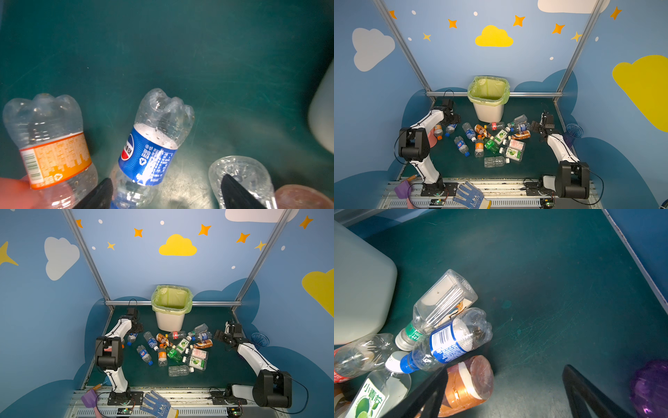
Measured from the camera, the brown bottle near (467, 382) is 15 centimeters away.
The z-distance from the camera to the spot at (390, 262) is 27 centimeters.
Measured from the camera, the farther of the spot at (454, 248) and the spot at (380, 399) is the spot at (454, 248).
